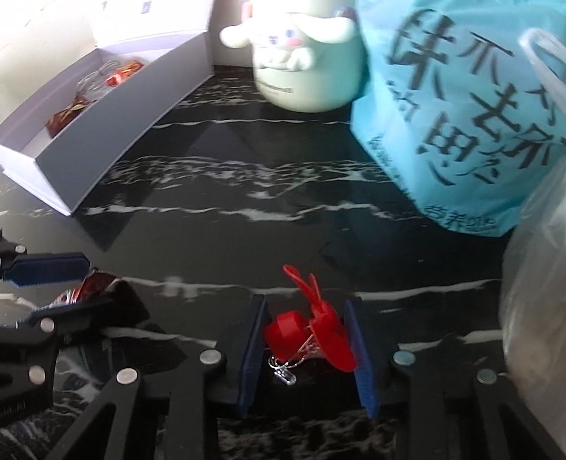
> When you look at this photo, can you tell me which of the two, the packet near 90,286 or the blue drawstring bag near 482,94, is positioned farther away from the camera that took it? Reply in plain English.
Of the packet near 90,286 and the blue drawstring bag near 482,94, the one farther from the camera is the packet.
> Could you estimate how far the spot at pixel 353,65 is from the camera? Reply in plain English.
From the viewpoint of this photo, the spot at pixel 353,65 is 0.192 metres away.
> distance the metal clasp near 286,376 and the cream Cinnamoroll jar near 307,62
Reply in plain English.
The distance of the metal clasp near 286,376 from the cream Cinnamoroll jar near 307,62 is about 0.186 metres.
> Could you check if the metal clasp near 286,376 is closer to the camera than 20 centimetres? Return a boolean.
True
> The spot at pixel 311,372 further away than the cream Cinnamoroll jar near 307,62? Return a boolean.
False
